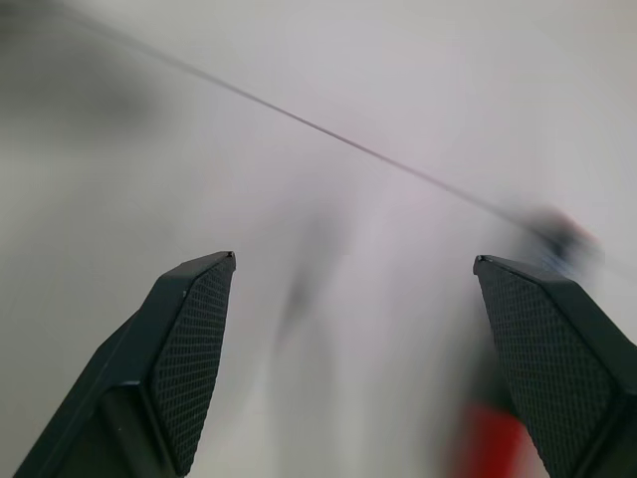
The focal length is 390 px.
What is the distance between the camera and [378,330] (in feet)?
0.480

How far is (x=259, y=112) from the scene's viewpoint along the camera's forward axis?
7.42 inches

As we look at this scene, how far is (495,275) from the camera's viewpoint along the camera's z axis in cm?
9.3

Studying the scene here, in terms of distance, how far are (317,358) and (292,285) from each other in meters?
0.028

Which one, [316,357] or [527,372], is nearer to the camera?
[527,372]

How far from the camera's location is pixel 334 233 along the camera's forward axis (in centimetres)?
16.2

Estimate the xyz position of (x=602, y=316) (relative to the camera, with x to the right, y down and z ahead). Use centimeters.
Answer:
(4.9, 1.3, 6.6)

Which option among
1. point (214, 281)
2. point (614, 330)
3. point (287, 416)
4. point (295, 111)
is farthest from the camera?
point (295, 111)

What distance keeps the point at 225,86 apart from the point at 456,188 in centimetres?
12.3

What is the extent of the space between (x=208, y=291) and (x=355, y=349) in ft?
0.253

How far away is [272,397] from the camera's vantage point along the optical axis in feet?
0.420

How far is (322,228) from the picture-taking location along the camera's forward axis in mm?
162

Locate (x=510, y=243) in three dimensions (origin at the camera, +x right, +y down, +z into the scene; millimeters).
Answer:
(88, 2, 174)

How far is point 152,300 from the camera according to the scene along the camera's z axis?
0.069 meters

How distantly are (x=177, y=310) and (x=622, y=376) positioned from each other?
6.9 cm

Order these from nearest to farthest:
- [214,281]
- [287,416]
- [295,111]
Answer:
[214,281] < [287,416] < [295,111]

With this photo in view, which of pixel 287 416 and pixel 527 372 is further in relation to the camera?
pixel 287 416

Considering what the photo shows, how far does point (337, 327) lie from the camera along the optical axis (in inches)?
5.69

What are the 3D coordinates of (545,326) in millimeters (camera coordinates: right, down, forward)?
(42, 16, 71)

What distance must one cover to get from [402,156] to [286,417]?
12.9 cm

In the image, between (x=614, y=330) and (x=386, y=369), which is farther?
(x=386, y=369)

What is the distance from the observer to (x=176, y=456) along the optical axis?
64mm
